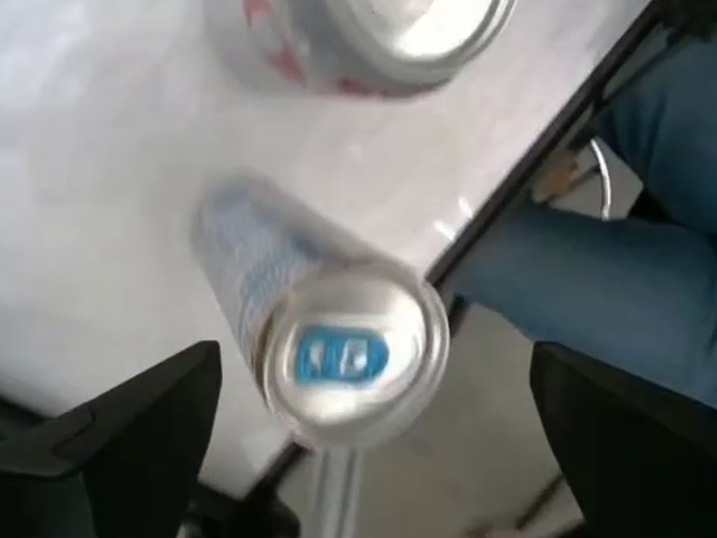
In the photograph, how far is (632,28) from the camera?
0.981ft

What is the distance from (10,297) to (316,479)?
0.606 ft

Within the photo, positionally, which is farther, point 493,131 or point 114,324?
point 493,131

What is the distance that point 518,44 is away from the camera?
27.1 cm

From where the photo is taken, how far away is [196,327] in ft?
0.801

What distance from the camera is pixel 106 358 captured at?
0.755 ft

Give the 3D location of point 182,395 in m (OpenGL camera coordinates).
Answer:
(-0.030, -0.021, -0.083)

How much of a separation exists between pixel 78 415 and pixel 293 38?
0.334 ft

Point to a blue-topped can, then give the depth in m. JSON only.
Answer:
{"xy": [330, 355], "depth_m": 0.124}

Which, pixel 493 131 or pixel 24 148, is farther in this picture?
pixel 493 131

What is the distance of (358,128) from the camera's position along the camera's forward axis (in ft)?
0.813

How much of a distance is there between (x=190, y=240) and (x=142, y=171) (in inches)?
1.46

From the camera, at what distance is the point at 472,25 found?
116mm

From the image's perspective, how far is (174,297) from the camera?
0.235 metres

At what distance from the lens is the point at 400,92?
126 mm

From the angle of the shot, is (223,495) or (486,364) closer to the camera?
(223,495)

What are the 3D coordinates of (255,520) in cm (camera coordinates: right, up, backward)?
(-5.9, -14.3, -28.1)

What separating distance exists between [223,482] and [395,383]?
194mm
